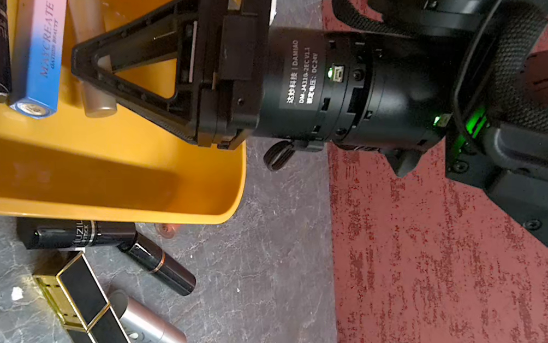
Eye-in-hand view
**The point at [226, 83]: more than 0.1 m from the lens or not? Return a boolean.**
True

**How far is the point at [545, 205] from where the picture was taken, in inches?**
The depth is 8.1 in.

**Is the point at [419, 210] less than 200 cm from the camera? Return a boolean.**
True

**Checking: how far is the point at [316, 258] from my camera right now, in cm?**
Approximately 66.3 cm.

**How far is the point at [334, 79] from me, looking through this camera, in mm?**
I'd say 211 mm.

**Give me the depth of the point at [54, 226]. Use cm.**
The point at [54, 226] sits about 17.5 cm away.

